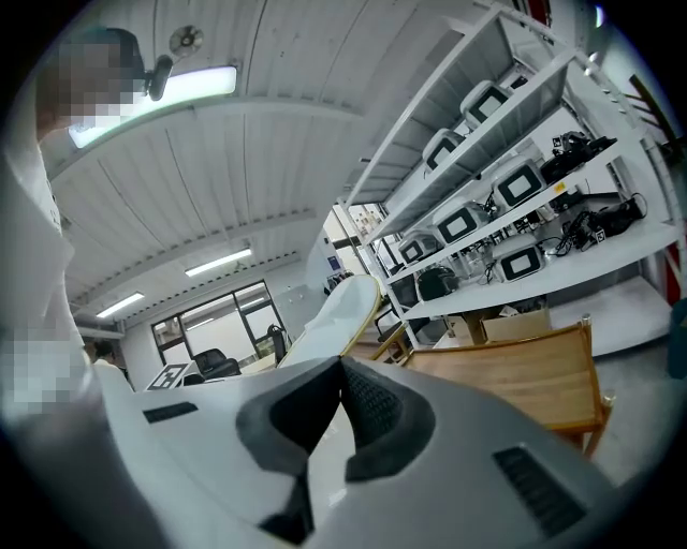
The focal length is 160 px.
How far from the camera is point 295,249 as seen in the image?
4.42 metres

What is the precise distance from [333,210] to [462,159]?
19.207 ft

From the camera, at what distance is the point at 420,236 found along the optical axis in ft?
4.16

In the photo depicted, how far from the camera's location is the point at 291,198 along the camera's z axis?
98.07 inches

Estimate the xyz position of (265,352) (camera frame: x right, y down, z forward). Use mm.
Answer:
(-2023, 1930, 3930)

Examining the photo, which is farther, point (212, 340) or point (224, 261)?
point (212, 340)

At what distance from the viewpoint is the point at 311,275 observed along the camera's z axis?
15.509 feet

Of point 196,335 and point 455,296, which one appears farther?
point 196,335

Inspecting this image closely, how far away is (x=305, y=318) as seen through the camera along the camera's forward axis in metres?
3.92

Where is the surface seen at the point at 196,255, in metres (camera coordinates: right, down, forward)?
(-2.734, -0.466, 2.476)

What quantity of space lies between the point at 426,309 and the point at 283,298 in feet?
11.05

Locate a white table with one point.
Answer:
(347, 309)

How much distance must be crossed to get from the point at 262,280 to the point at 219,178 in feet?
10.69

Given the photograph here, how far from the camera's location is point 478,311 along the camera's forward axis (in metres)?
0.99

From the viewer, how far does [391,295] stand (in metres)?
1.47

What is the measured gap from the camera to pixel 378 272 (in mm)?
1486

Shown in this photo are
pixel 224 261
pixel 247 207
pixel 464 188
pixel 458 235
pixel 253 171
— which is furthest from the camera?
pixel 224 261

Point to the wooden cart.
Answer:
[516,369]

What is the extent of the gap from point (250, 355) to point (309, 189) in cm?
418.5
